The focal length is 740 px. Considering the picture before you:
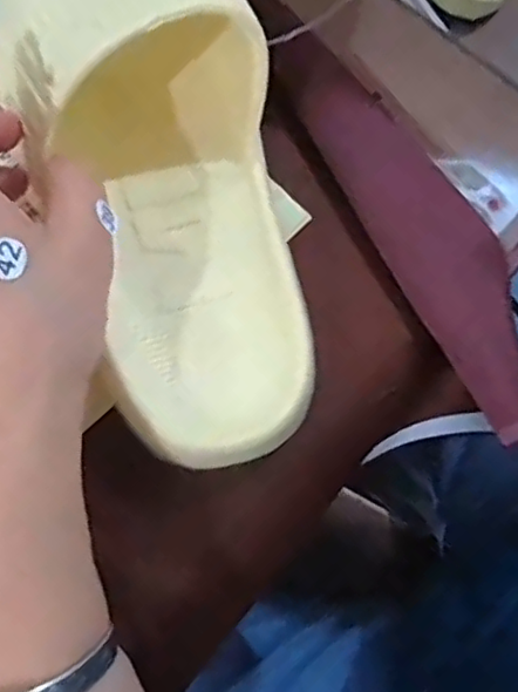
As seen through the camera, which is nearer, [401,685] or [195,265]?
[195,265]

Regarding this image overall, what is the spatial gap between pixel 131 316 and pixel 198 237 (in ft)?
0.144

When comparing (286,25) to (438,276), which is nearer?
(438,276)

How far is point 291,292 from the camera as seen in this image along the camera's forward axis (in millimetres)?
286

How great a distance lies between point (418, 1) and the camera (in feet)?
1.193

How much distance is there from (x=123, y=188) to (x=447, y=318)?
141 mm

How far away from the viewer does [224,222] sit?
0.293 metres

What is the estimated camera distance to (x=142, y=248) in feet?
0.943

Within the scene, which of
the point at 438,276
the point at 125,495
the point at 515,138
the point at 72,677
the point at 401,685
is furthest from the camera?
the point at 401,685

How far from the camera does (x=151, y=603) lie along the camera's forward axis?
26.4 centimetres

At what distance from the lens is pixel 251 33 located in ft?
0.904

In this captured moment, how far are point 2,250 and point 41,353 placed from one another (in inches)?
1.32

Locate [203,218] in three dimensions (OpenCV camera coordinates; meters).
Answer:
(-0.023, -0.051, 0.296)

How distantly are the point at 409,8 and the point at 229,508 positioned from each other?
254mm

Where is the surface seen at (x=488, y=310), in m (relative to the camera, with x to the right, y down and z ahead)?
(0.092, -0.014, 0.304)

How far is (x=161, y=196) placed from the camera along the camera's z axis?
0.298 m

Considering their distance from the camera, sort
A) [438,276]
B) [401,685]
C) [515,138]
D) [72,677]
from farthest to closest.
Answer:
[401,685] > [515,138] > [438,276] > [72,677]

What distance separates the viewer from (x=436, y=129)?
0.338 meters

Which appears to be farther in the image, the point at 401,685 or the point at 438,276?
the point at 401,685

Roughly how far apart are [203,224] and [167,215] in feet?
0.050

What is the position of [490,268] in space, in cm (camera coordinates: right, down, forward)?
(9.6, -3.2, 31.4)

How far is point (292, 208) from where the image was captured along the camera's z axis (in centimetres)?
32.0

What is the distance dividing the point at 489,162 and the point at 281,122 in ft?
0.308
